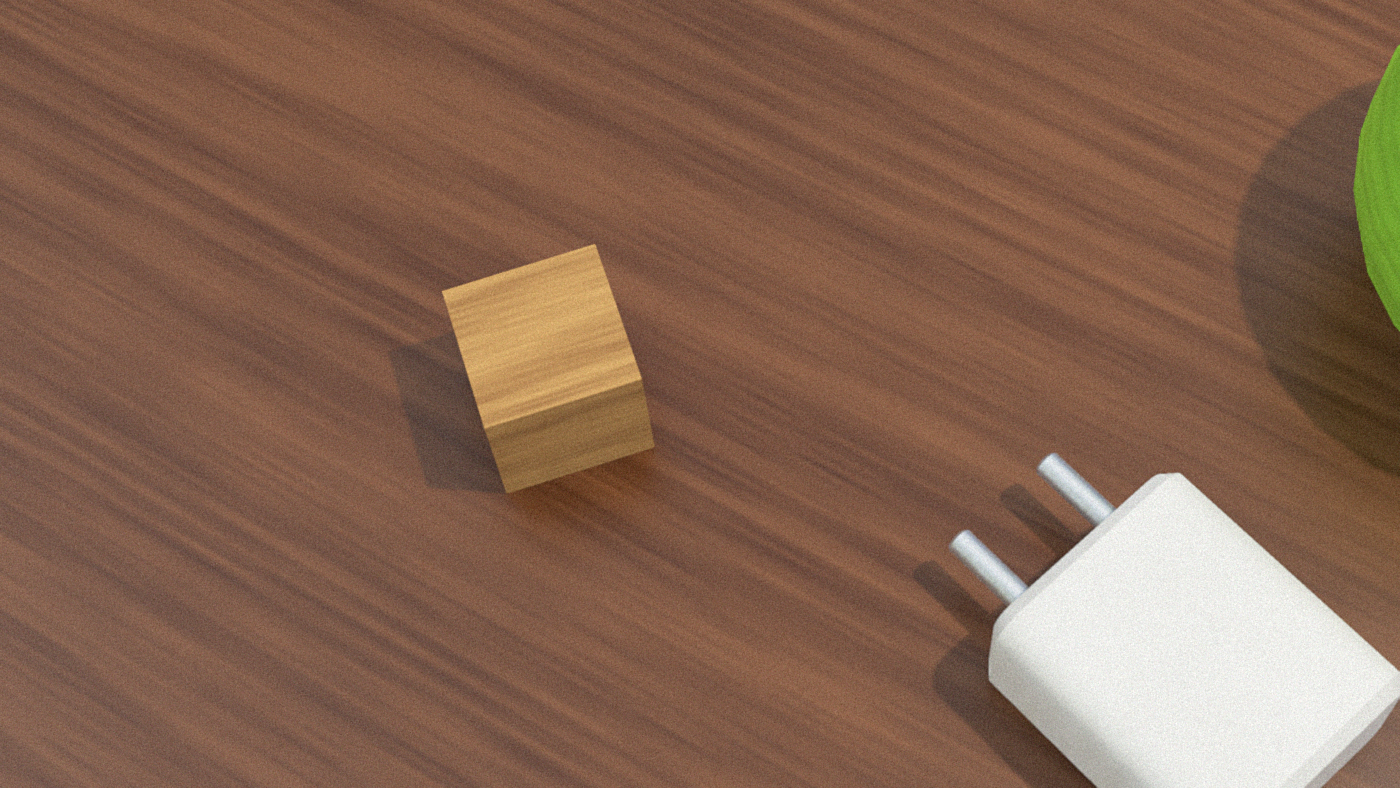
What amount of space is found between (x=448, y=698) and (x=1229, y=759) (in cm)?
12.1

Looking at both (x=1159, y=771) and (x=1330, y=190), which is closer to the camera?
(x=1159, y=771)

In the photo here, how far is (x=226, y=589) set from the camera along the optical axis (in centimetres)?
37.9

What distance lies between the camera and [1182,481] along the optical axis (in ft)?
1.15

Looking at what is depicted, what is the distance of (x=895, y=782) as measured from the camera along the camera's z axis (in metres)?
0.36

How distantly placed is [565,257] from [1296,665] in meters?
0.13

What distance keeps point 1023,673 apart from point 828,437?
5.9 cm

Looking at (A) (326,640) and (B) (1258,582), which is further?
(A) (326,640)

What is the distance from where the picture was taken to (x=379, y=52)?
1.388 ft

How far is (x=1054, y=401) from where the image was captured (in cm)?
38.5

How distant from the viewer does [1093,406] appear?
15.12 inches

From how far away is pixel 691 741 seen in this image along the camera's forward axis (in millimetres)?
363

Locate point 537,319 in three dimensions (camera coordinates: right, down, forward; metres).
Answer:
(-0.026, -0.012, 0.368)

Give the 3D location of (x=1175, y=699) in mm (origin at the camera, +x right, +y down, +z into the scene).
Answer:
(68, 44, 335)

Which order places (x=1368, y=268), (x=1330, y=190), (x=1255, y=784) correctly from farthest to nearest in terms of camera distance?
1. (x=1330, y=190)
2. (x=1368, y=268)
3. (x=1255, y=784)

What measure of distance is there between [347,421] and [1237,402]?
147 millimetres

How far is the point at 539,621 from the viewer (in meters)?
0.37
